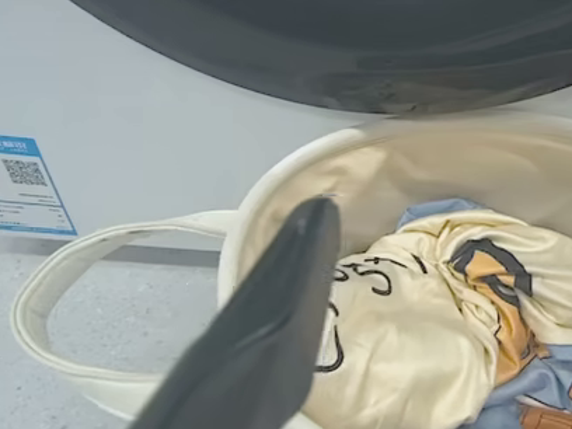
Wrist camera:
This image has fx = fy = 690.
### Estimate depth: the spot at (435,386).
35.5 cm

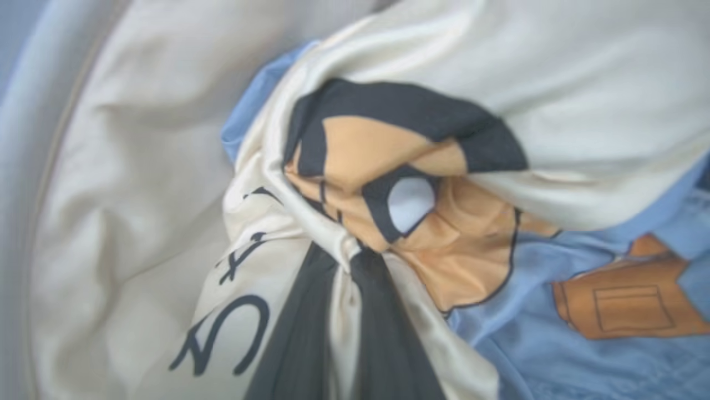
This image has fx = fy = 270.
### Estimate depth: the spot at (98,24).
8.8 cm

